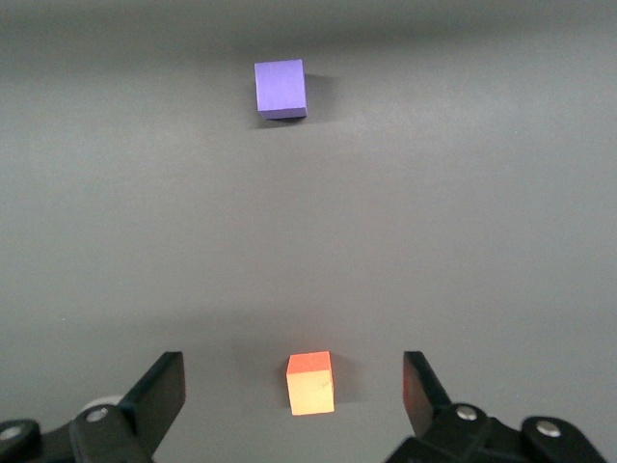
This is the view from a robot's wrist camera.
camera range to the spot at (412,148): 53 cm
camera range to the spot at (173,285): 57 cm
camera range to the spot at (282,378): 58 cm
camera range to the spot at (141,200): 55 cm
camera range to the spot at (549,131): 52 cm
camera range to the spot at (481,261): 55 cm
